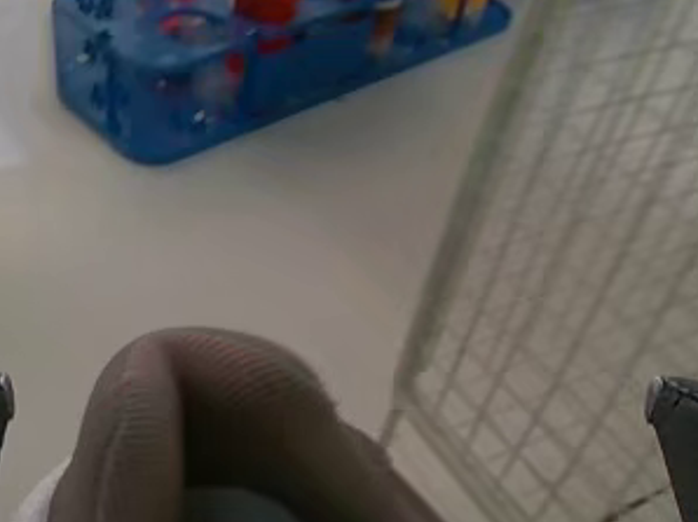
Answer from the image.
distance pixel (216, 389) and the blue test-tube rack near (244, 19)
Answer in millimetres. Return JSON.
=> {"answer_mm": 267}
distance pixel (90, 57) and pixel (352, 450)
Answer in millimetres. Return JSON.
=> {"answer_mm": 261}
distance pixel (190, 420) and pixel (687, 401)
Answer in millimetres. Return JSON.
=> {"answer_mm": 87}
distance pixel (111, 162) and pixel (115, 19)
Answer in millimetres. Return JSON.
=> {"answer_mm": 60}
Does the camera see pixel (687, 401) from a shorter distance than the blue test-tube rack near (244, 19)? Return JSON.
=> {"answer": true}
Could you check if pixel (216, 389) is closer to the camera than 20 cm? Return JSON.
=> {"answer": true}
